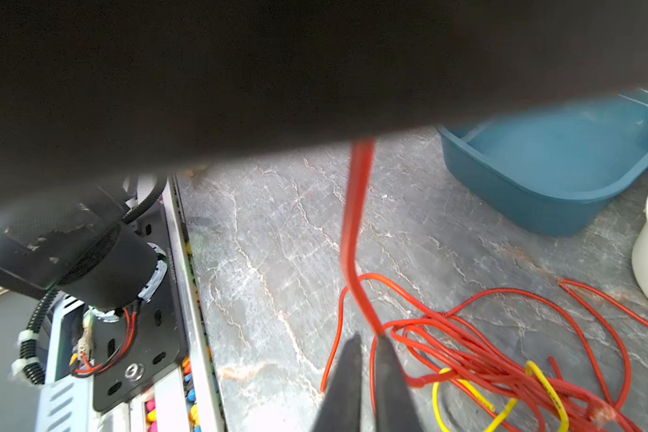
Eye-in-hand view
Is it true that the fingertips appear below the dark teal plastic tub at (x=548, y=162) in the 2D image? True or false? True.
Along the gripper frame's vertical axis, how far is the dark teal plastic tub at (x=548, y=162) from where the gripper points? Down 1.7 inches.
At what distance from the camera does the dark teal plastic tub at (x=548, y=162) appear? 12.1 inches.
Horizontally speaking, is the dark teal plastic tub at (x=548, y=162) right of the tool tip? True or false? True.
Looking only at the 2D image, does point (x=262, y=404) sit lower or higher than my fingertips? Lower.
